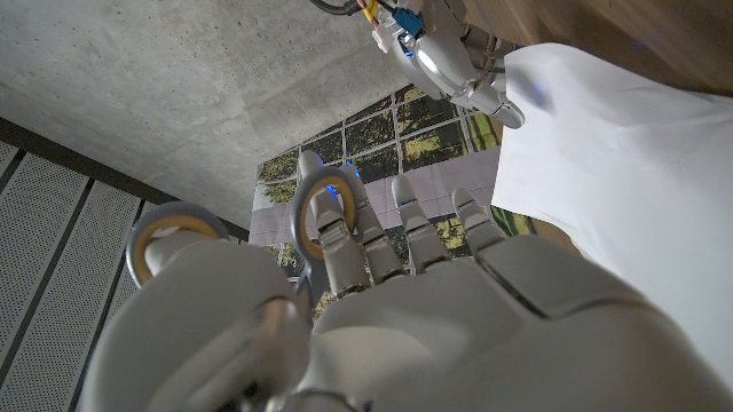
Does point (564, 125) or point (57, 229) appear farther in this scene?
point (57, 229)

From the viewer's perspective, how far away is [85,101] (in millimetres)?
899

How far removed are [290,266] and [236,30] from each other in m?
0.662

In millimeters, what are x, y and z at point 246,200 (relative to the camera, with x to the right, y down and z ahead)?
(-659, -61, 1477)

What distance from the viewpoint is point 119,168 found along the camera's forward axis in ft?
3.890

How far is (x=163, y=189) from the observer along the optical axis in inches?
52.24

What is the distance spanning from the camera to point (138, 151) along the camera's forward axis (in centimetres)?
110.6

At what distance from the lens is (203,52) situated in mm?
799

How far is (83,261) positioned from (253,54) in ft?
3.372

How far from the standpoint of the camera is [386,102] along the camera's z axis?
0.918m

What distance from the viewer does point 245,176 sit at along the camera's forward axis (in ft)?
4.260

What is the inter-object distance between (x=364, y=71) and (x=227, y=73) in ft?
1.526

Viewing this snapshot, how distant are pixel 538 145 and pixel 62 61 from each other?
1.273m

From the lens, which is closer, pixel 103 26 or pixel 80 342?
pixel 103 26

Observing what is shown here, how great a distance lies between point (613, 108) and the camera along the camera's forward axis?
0.210 meters

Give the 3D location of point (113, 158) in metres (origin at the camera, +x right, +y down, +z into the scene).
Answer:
(-1.091, -0.219, 1.130)

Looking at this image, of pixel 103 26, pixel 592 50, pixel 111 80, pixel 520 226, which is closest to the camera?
pixel 592 50

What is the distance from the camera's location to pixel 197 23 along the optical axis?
2.410 ft

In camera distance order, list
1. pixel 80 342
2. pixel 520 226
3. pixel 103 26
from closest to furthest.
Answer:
pixel 520 226 → pixel 103 26 → pixel 80 342

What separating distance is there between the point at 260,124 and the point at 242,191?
1.596 feet

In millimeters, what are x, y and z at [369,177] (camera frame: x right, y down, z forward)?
(28, -101, 818)

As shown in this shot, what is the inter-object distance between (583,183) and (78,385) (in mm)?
1547

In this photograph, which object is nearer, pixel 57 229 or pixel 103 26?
pixel 103 26
